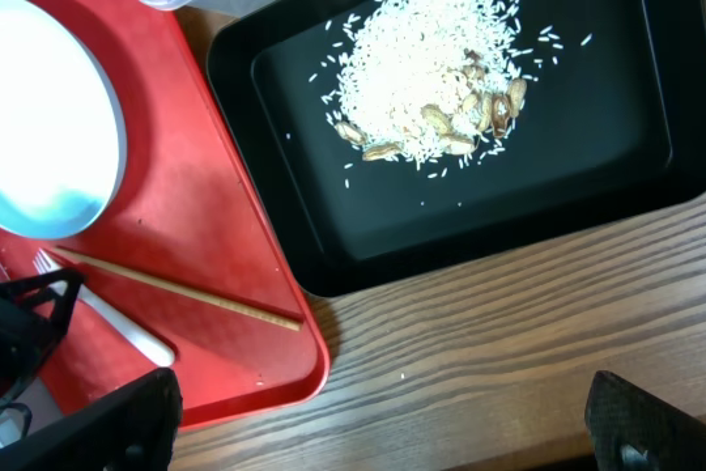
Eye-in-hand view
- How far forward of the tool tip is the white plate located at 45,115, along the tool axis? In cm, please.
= 27.3
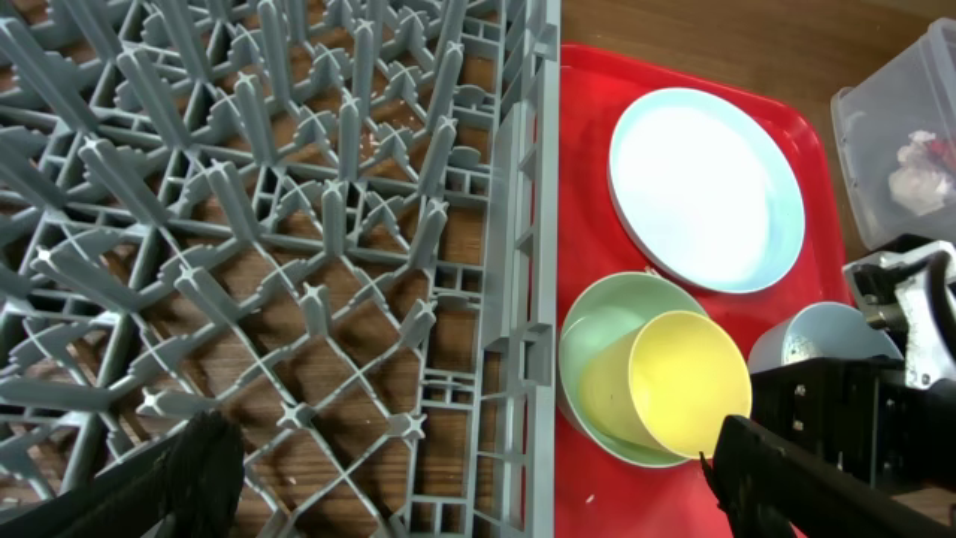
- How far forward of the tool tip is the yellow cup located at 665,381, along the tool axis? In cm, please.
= 17.6
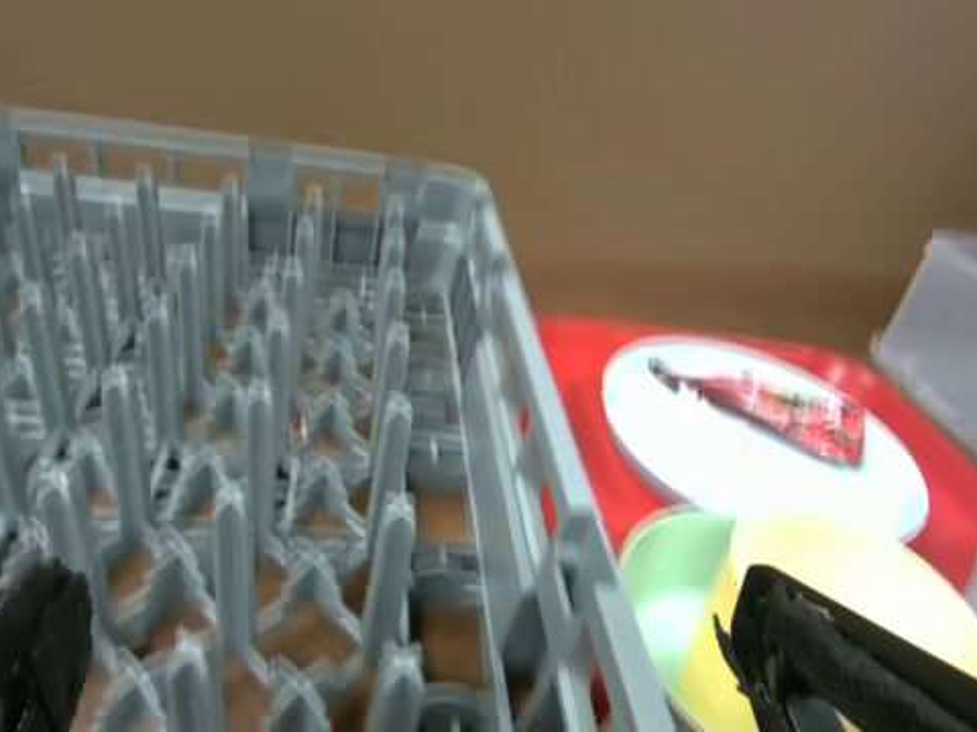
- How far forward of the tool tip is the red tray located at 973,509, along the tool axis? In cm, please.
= 24.0
